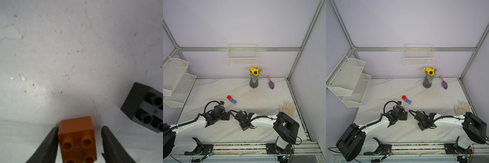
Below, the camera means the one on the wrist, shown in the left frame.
The orange-brown brick at (77, 141) lies roughly 1.7 centimeters from the fingertips.
To center the black brick at (148, 107) on the tool axis, the gripper moves 5.8 centimeters to the right and 3.3 centimeters up.
The black brick at (148, 107) sits 7.8 centimeters from the camera.
